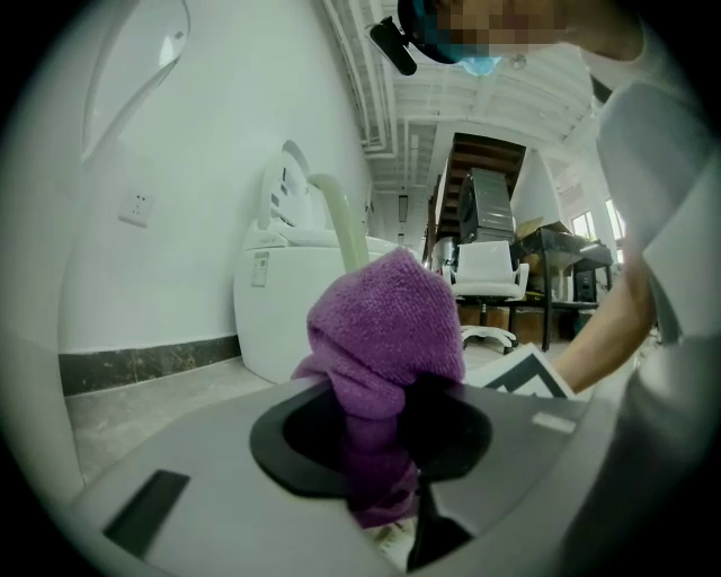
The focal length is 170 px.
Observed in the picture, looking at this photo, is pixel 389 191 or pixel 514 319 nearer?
pixel 514 319

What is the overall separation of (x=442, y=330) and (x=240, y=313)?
601 millimetres

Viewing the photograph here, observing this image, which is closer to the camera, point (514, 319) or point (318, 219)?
point (318, 219)

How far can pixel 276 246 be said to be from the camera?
448 mm

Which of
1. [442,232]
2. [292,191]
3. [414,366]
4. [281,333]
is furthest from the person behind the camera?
[442,232]

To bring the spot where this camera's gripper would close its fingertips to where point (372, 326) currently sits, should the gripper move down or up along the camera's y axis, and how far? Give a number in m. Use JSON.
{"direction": "up", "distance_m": 0.035}

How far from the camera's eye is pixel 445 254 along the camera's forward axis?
2.507 meters

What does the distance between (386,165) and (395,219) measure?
2.048 metres

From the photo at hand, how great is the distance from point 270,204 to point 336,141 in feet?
4.467

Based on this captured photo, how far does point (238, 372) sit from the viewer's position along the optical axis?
46.7 centimetres

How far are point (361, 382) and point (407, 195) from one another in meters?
4.178

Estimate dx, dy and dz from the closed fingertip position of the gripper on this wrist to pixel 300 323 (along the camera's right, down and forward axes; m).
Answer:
(-0.171, 0.043, 0.318)

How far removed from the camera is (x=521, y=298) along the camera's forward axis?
846 mm

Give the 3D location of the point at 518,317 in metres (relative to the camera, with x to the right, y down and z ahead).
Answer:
(1.383, 0.263, 1.178)

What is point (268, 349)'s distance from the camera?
451 mm

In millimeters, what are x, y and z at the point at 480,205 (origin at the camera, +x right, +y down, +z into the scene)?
(1387, -961, 1646)

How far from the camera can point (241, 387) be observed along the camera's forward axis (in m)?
0.393

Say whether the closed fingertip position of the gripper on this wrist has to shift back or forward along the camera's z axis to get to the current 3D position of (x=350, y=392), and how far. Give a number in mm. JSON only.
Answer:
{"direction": "back", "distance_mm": 30}

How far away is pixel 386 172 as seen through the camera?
2.885 metres

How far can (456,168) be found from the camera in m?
2.279

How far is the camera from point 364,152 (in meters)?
2.314

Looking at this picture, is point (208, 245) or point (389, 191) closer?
point (208, 245)

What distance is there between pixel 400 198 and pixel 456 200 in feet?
4.330

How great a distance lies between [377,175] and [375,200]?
2.109 feet

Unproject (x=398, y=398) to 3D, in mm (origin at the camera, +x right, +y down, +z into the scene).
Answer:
(19, 60, 81)

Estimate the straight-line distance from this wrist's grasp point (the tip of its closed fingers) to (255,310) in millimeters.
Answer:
473

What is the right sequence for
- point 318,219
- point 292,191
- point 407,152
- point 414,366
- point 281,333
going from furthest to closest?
point 407,152
point 318,219
point 292,191
point 281,333
point 414,366
